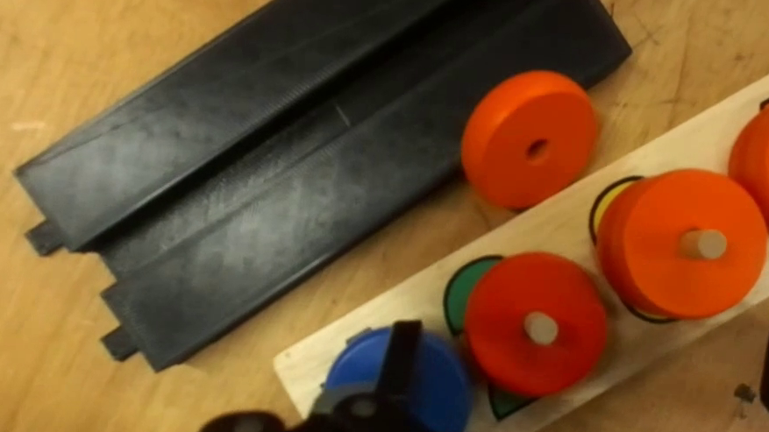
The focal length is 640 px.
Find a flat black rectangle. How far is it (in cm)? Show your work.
Location: (211, 139)
Edge pixels: (252, 14), (306, 98)
Size in pixels = √((306 − 252)² + (98 − 14)²) = 100 px
True size ≈ 2.5 cm
Depth = focal length × true size / size in pixels = 640 × 2.5 / 100 = 16.0 cm
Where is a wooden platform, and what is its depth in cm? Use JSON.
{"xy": [689, 150], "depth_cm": 17.3}
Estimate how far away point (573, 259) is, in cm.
17.1
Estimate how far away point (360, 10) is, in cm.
16.5
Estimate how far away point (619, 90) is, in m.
0.184
